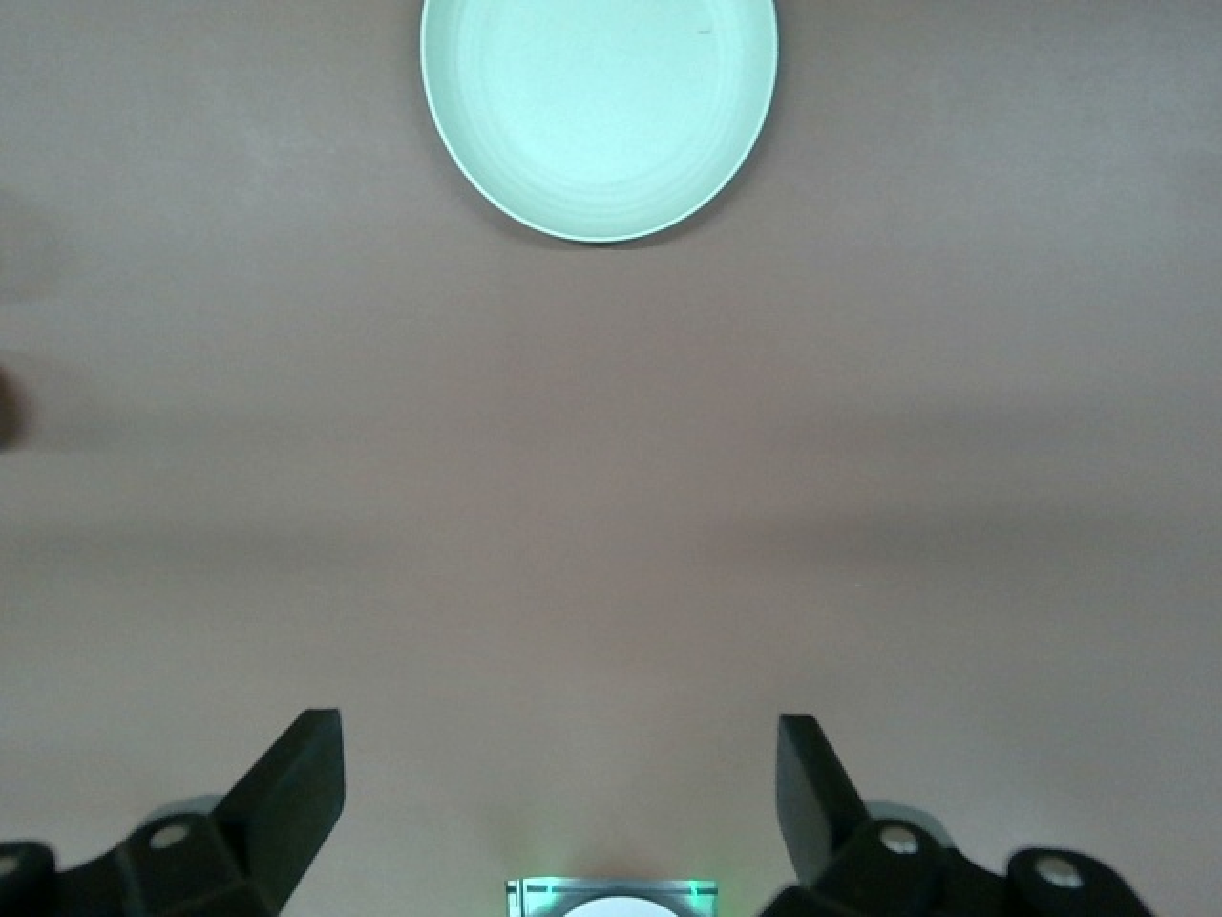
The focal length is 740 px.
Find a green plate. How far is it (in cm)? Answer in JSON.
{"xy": [600, 119], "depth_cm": 49.4}
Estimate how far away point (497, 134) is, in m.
0.493
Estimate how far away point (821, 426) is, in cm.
55.0
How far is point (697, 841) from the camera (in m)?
0.656
